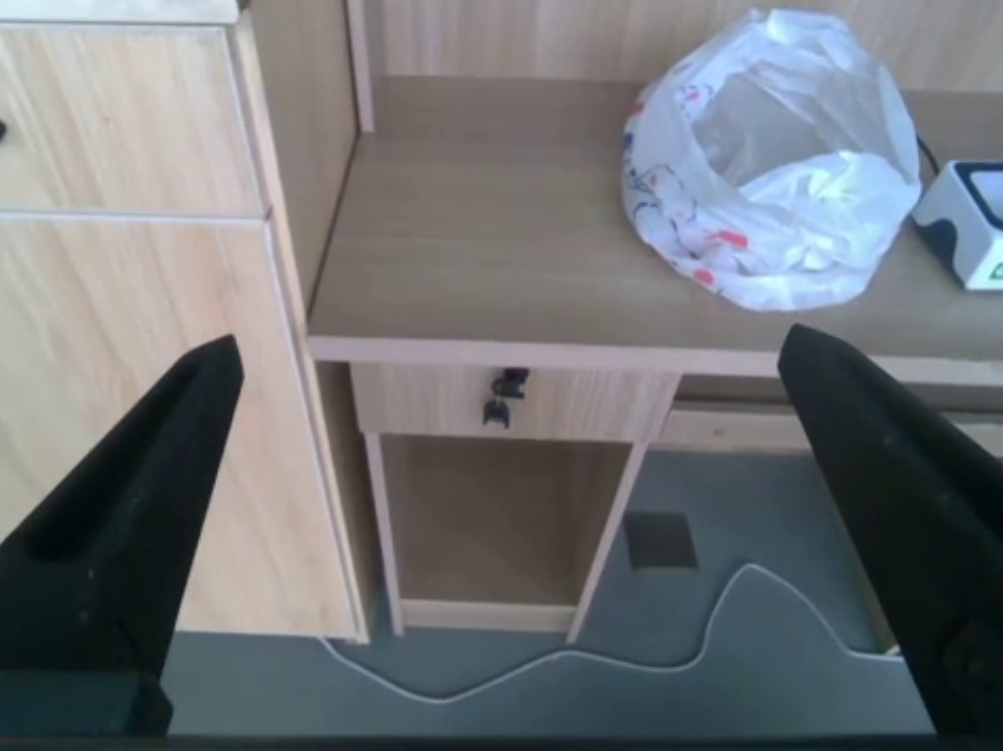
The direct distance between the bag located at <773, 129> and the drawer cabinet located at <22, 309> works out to 67.0 centimeters.
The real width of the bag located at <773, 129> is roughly 23.3 centimeters.
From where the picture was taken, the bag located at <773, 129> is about 65.2 centimeters away.
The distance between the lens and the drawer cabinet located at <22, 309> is 51.0 centimeters.
